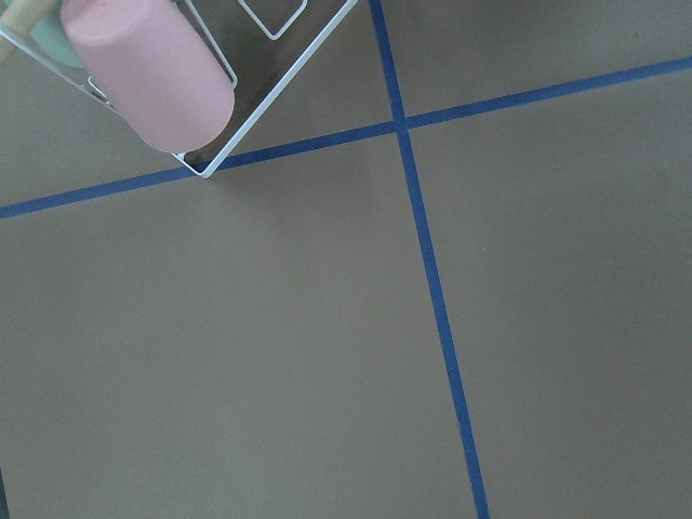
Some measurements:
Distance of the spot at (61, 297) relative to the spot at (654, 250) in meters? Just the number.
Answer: 0.525
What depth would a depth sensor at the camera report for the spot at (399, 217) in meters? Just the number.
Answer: 0.442
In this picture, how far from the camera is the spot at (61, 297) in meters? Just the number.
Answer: 0.457
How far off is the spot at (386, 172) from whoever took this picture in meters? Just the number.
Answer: 0.444
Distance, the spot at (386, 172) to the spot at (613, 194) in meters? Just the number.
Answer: 0.196
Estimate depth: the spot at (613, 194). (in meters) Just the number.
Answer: 0.432
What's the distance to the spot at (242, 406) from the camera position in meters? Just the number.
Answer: 0.445
